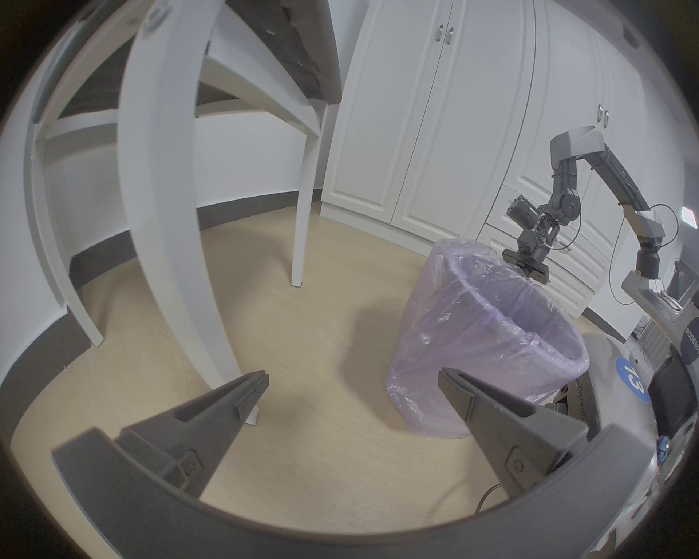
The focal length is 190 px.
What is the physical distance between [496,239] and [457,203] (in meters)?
0.239

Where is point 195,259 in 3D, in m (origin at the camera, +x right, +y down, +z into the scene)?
(-0.076, -0.010, 0.077)

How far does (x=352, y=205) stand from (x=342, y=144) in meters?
0.310

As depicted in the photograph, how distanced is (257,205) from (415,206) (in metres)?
0.753

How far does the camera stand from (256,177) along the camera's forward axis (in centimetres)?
74.7

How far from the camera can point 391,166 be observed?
2.473ft

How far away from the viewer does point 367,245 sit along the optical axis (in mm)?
832

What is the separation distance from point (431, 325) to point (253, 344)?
30.5 centimetres

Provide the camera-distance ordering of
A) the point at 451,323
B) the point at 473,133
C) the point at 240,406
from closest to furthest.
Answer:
the point at 240,406, the point at 451,323, the point at 473,133

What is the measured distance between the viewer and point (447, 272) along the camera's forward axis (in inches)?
7.20

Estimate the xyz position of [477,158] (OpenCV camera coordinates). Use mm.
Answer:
(527, -496, 589)

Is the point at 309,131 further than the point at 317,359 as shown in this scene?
No

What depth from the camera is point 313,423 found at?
0.767ft

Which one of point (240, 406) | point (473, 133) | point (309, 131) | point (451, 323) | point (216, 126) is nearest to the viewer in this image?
point (240, 406)

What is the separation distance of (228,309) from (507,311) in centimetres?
54.7

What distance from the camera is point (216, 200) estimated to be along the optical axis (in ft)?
2.032

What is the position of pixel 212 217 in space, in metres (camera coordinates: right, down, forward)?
(-0.544, -0.251, 0.629)

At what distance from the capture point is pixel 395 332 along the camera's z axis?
43.0 cm

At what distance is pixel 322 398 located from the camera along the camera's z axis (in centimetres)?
26.9

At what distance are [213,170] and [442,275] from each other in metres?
0.808

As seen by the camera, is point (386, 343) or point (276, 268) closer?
point (386, 343)

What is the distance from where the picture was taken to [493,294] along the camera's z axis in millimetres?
273

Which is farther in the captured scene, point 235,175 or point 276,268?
point 235,175
